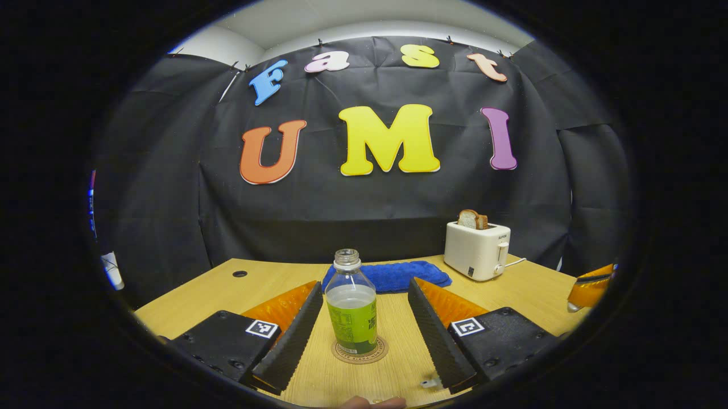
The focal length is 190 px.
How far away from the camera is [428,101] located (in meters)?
0.54

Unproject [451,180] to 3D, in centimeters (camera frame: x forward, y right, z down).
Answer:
(53.7, 28.7, -10.2)

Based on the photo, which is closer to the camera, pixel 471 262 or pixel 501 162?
pixel 471 262

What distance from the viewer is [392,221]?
55.1 cm

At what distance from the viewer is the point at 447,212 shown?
0.54 metres

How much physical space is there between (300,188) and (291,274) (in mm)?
315

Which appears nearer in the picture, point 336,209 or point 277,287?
point 277,287

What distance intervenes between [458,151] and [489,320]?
1.996 feet

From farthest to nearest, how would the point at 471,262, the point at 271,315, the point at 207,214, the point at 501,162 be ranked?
the point at 207,214, the point at 501,162, the point at 471,262, the point at 271,315

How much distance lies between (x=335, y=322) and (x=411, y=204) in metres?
0.45

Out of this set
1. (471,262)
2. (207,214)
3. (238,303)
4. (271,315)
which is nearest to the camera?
(271,315)

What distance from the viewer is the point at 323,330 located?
0.24m

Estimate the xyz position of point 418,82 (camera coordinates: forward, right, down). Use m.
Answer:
(0.539, 0.222, -0.579)

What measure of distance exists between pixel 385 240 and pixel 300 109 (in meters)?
0.65

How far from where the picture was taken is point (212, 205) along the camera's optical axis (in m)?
0.59

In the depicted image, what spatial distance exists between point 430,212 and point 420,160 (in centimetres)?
19.1

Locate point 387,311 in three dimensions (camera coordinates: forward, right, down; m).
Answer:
(0.302, 0.047, 0.230)

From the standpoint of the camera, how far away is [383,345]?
201 millimetres

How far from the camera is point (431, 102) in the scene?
53.7cm

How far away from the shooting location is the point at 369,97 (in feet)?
1.81

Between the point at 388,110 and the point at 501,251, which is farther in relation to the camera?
the point at 388,110

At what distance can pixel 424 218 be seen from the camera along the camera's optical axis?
54.7 centimetres

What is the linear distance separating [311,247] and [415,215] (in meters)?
0.36
